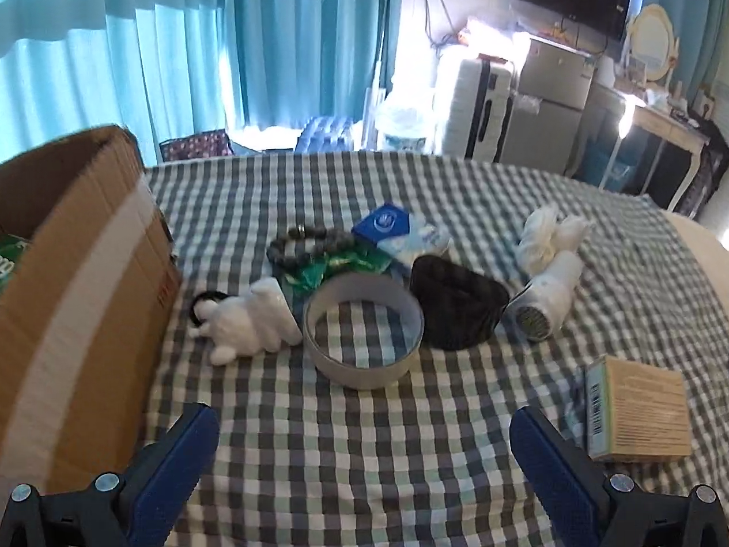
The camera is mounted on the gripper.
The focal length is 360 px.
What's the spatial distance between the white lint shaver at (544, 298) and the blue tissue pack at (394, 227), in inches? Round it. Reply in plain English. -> The segment joining the white lint shaver at (544, 298) and the blue tissue pack at (394, 227) has a length of 5 inches.
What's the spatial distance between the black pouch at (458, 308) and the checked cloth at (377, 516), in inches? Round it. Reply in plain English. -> The segment joining the black pouch at (458, 308) and the checked cloth at (377, 516) has a length of 6 inches.
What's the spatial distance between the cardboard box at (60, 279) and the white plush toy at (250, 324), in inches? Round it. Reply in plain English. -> The segment joining the cardboard box at (60, 279) and the white plush toy at (250, 324) has a length of 5 inches.
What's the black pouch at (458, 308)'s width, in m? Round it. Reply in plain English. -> Edge to edge, the black pouch at (458, 308) spans 0.07 meters.
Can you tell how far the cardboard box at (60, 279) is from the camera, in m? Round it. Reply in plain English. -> The camera sees the cardboard box at (60, 279) at a depth of 0.12 meters.
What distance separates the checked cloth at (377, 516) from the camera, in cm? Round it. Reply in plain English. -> The checked cloth at (377, 516) lies at roughly 18 centimeters from the camera.
